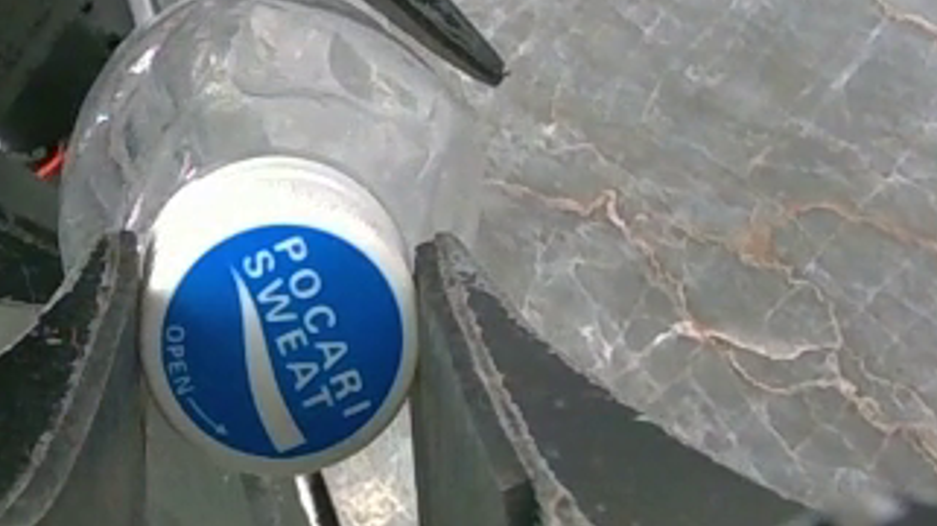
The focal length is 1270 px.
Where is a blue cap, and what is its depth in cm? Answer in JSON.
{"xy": [278, 337], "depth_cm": 10.8}
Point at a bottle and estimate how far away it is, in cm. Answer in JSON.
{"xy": [305, 220], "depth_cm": 13.5}
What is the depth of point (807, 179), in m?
0.316
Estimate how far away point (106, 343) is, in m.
0.116
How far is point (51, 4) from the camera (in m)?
0.241
